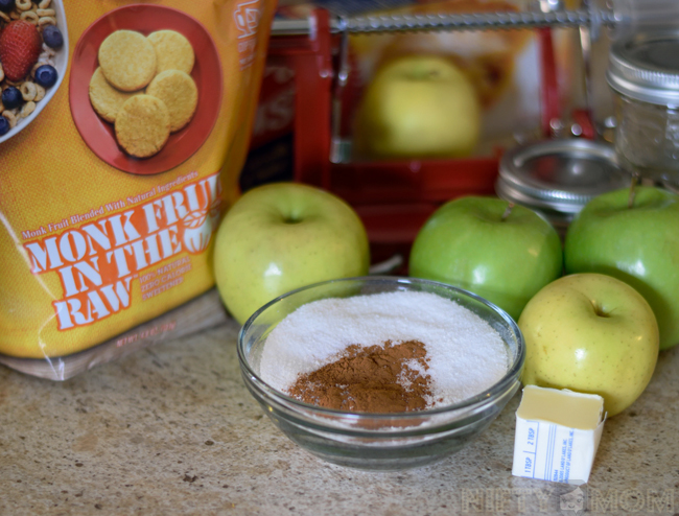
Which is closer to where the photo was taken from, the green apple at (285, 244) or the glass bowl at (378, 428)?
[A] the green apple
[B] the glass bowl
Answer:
[B] the glass bowl
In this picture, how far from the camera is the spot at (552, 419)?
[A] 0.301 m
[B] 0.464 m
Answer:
[B] 0.464 m
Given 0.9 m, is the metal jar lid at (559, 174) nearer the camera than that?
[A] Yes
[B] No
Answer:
[A] Yes
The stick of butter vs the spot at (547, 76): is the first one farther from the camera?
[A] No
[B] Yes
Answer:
[A] No
